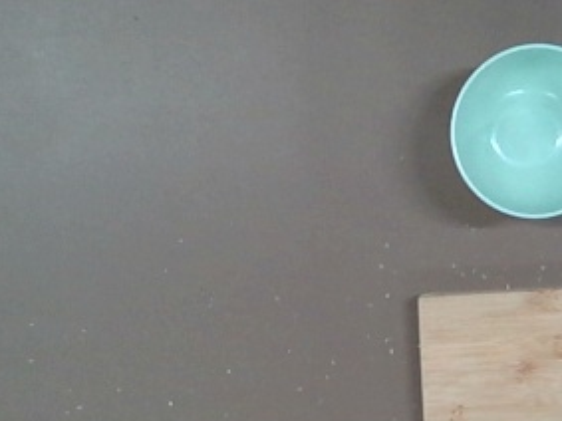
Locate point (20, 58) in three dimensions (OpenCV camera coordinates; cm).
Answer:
(-19.3, -11.3, 63.4)

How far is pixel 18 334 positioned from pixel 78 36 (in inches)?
9.34

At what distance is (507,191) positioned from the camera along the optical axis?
0.550m

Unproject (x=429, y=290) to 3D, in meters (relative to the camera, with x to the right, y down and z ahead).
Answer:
(0.116, 0.062, 0.588)

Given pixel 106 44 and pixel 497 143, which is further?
pixel 106 44

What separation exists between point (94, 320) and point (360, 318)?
0.693 feet

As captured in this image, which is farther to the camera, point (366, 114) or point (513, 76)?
point (366, 114)

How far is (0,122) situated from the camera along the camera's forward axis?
63.9 cm

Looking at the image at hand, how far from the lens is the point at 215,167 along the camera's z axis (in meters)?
0.612

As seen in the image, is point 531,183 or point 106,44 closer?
point 531,183

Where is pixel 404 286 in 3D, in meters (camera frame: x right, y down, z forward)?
(0.096, 0.059, 0.592)

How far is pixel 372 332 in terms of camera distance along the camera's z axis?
59.7 centimetres

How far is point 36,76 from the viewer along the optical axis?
24.88 inches

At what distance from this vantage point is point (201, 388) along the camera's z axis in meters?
0.623

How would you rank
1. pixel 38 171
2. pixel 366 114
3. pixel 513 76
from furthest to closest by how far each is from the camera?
pixel 38 171, pixel 366 114, pixel 513 76

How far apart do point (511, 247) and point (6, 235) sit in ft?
1.292

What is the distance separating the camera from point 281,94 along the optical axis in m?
0.601

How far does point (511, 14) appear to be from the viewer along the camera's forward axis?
570mm

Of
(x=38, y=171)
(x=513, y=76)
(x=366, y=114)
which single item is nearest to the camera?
(x=513, y=76)

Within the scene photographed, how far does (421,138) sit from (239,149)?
0.140m

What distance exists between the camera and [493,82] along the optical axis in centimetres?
54.3

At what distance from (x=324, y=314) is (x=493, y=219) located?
151mm

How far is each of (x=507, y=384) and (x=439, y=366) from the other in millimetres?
54
